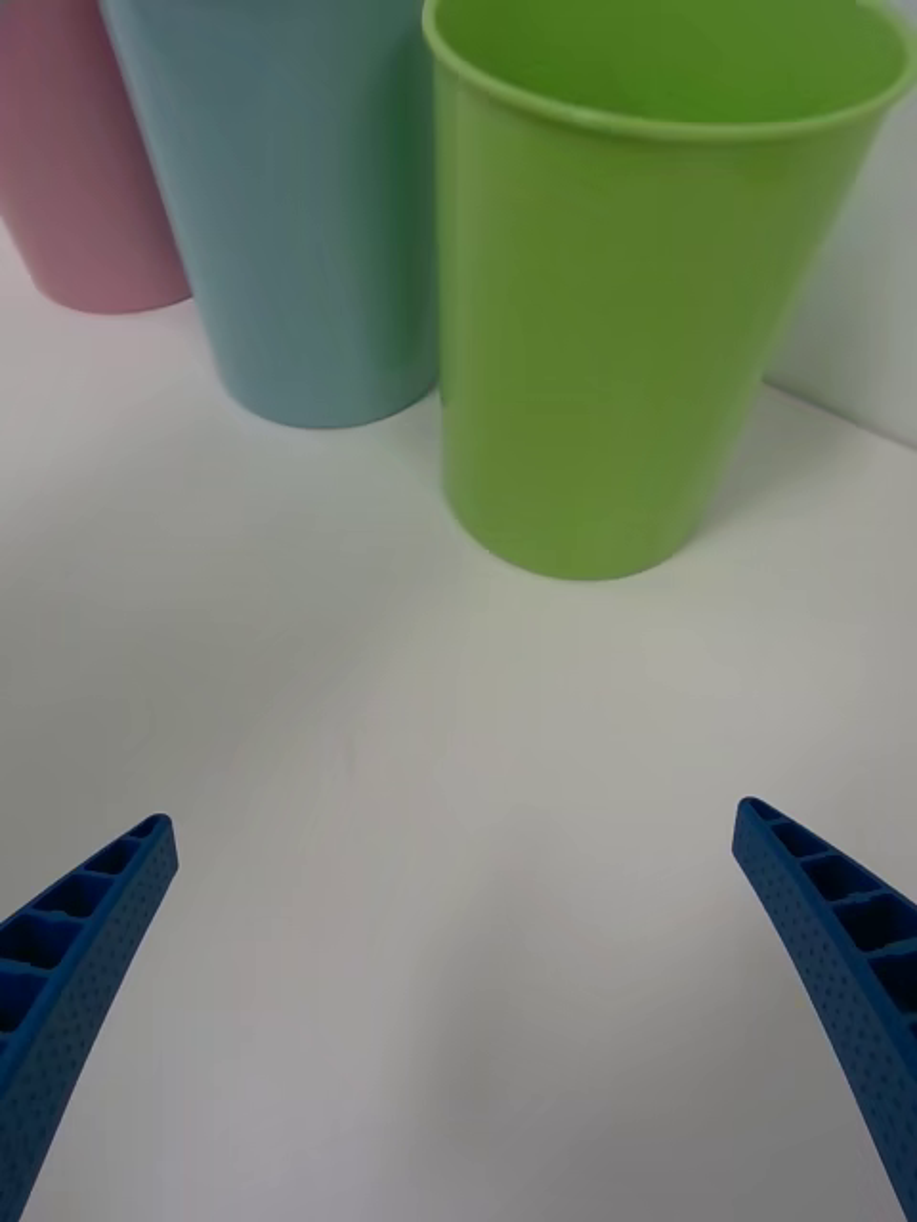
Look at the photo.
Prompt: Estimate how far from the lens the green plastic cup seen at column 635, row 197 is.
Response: 222 mm from the camera.

